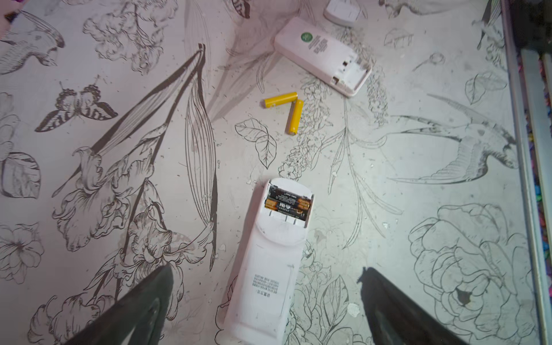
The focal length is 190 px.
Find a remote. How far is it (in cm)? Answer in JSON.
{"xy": [269, 269], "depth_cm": 18.9}
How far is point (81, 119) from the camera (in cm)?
24.3
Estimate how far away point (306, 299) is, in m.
0.198
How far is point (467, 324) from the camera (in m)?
0.192
